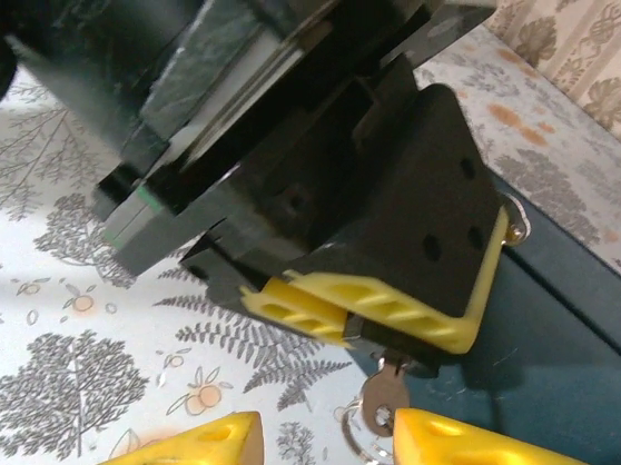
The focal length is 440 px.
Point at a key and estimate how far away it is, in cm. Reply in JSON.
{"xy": [383, 394], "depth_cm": 10.9}
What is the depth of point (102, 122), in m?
0.080
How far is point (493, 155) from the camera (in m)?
0.426
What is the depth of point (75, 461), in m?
0.179
